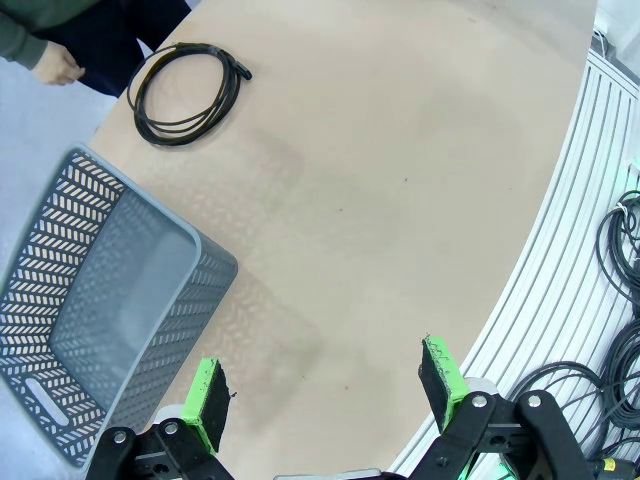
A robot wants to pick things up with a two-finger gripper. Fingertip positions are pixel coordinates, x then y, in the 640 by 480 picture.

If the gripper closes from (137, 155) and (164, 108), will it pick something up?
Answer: Yes

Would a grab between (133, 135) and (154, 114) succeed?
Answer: Yes

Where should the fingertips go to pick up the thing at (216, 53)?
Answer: [[131, 132], [154, 112]]

